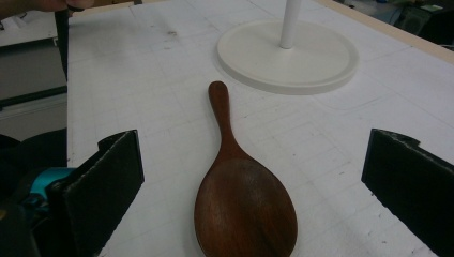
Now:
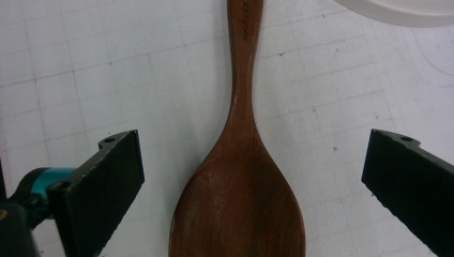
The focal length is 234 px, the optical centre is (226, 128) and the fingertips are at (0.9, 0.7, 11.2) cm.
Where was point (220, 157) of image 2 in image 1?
[220, 163]
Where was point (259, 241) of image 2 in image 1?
[261, 215]
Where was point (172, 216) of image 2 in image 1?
[193, 211]
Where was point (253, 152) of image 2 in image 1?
[241, 156]
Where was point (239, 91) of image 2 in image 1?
[224, 130]
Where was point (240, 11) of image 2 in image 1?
[217, 98]
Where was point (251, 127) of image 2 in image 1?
[235, 145]
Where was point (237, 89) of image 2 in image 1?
[223, 129]
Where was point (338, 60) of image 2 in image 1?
[279, 113]
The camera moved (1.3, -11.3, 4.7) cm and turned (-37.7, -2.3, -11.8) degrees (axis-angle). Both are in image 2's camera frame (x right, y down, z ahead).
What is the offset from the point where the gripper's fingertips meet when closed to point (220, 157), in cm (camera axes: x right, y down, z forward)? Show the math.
Match in image 1: (220, 163)
Lens distortion: small
Corrected for the turn = (220, 163) rotated by (37.7, 2.3, 11.8) degrees = (239, -3)
Parallax in y = -3 - 157 = -160 px
Pixels from centre = -3 - 128 = -131 px
Depth = (focal length * move down - pixels from centre * move ahead) / parallax = (234 * (-11.3) - (-131) * 4.7) / (-160) = (-2644.2 - (-615.7)) / (-160) = -2028.5 / (-160) = 12.7 cm
Right of the camera = (x - centre x) * depth / focal length = (220 - 226) * 12.7 / 234 = -0.3 cm
Down from the camera = (y - centre y) * depth / focal length = (157 - 128) * 12.7 / 234 = 1.6 cm
Offset = (right, down, depth) - fingertips = (-0.3, 1.6, 12.7) - (0.9, 0.7, 11.2) = (-1.2, 0.9, 1.5) cm
Between the fingers? maybe
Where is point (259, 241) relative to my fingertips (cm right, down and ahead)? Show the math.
Match in image 1: (261, 215)
Lens distortion: small
Corrected for the turn = (261, 215) rotated by (37.7, 2.3, 11.8) degrees = (268, 63)
Parallax in y = 63 - 241 = -178 px
Pixels from centre = 63 - 128 = -65 px
Depth = (focal length * move down - pixels from centre * move ahead) / parallax = (234 * (-11.3) - (-65) * 4.7) / (-178) = (-2644.2 - (-305.5)) / (-178) = -2338.7 / (-178) = 13.1 cm
Right of the camera = (x - centre x) * depth / focal length = (259 - 226) * 13.1 / 234 = 1.8 cm
Down from the camera = (y - centre y) * depth / focal length = (241 - 128) * 13.1 / 234 = 6.3 cm
Offset = (right, down, depth) - fingertips = (1.8, 6.3, 13.1) - (0.9, 0.7, 11.2) = (0.9, 5.6, 1.9) cm
Between the fingers? no
